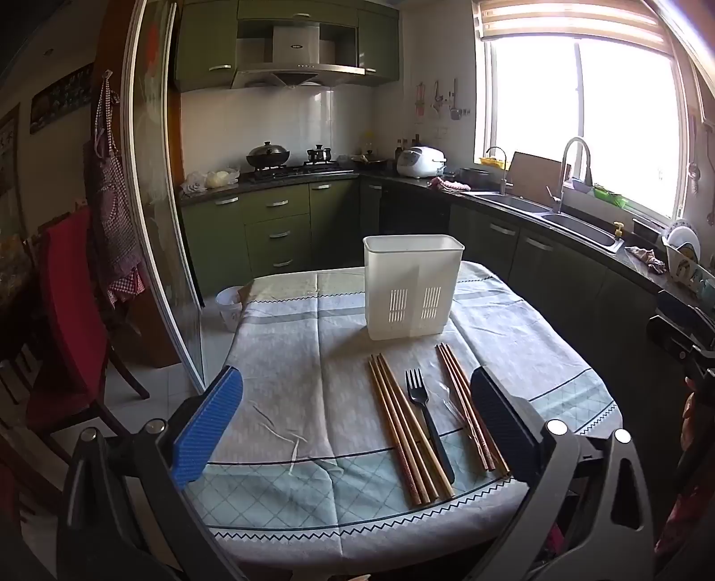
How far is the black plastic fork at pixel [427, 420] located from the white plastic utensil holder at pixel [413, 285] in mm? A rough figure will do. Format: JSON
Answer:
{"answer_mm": 192}
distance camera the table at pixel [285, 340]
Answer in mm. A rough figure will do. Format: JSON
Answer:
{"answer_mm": 450}
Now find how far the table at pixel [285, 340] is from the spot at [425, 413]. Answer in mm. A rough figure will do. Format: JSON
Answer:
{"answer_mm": 256}
